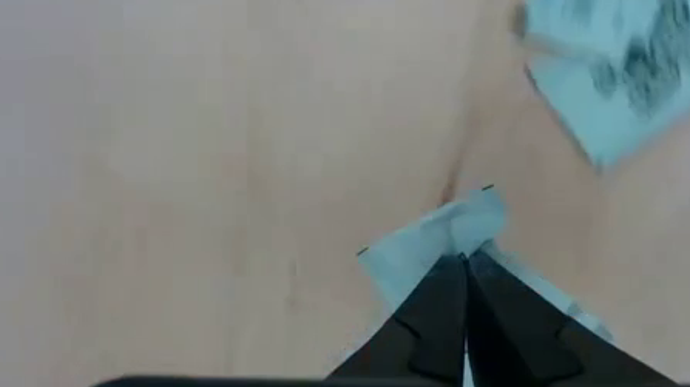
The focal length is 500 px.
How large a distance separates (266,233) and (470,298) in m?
0.076

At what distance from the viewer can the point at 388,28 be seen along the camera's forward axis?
136 millimetres

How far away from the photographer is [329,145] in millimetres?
142

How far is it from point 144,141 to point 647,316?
155mm

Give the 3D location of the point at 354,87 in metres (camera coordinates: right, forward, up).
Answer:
(0.003, 0.139, 0.030)

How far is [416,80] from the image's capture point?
0.450 feet

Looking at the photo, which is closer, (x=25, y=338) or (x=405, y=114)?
(x=405, y=114)

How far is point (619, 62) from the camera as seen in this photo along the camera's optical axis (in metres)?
0.130

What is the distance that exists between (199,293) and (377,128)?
7.1cm

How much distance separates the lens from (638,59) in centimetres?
12.9

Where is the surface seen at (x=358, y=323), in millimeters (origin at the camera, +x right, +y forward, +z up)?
(5, 149, -38)

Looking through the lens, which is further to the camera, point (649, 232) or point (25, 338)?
point (25, 338)

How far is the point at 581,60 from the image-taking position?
0.430 feet

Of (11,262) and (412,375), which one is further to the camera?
(11,262)

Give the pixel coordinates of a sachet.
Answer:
[432, 236]

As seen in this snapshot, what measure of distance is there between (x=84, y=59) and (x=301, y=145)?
0.212 ft

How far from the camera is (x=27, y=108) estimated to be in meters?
0.149

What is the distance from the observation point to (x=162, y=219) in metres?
0.150
